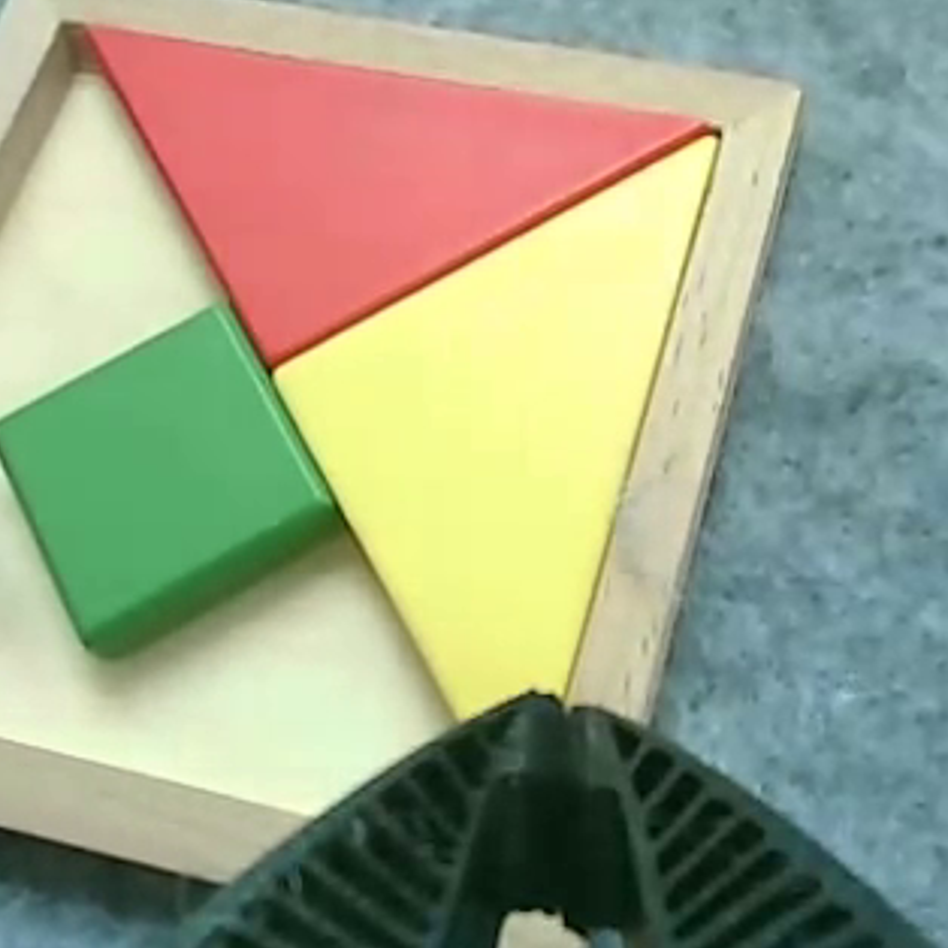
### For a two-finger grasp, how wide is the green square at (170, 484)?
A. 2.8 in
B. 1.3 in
B.

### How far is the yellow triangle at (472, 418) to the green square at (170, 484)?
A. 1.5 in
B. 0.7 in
A.

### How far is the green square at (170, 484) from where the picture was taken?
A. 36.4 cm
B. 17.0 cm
B.

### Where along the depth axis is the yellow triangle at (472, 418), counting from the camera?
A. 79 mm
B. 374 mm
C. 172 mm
C.

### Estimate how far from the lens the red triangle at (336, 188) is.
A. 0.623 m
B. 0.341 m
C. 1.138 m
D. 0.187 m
D.

